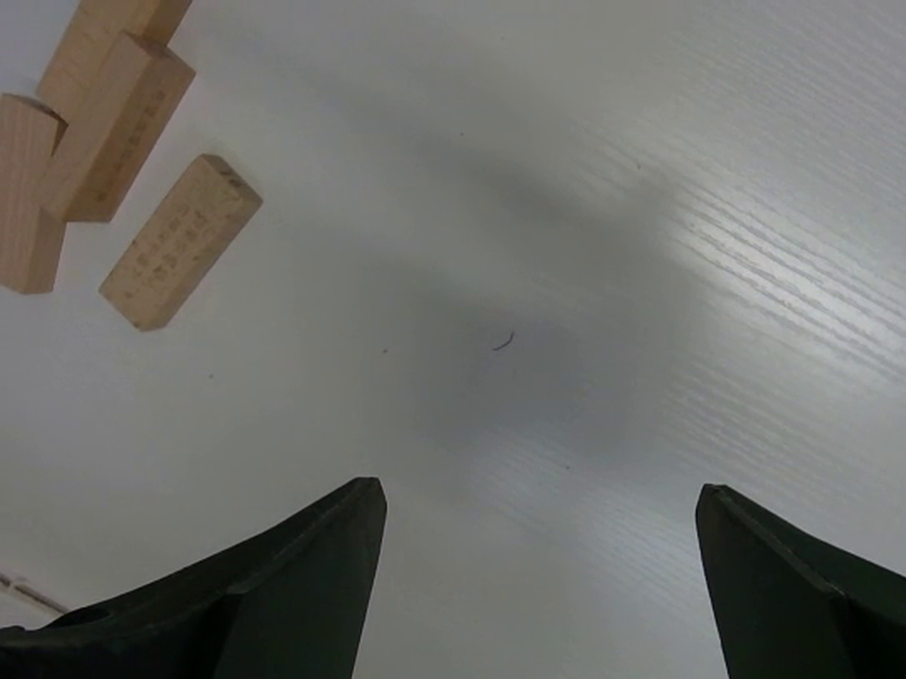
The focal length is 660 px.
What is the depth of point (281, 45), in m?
0.243
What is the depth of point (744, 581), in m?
0.114
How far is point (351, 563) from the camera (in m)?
0.127
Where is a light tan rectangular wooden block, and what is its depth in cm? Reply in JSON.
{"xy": [30, 237], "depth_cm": 26.3}
